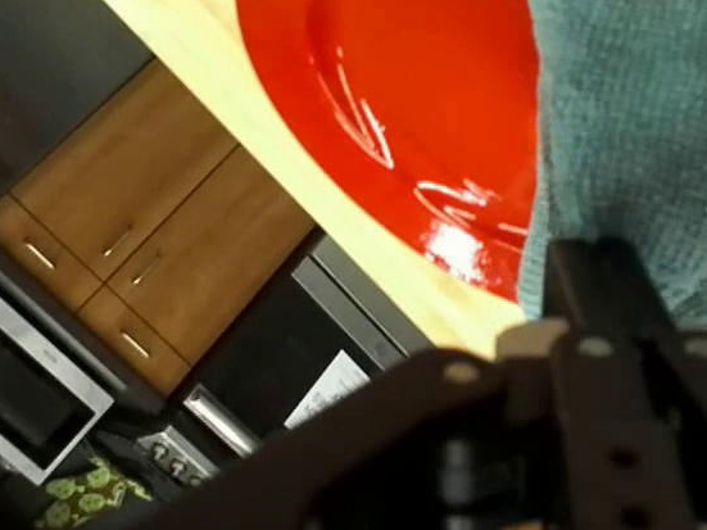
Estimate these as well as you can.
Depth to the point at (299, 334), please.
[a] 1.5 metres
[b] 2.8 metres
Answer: [b]
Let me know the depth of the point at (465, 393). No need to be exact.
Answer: 0.1 metres.
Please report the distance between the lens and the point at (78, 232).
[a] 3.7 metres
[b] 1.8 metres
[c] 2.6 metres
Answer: [c]
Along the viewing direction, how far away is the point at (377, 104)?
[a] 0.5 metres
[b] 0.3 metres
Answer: [a]
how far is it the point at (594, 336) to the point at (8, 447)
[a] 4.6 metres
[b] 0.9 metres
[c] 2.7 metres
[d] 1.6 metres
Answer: [c]
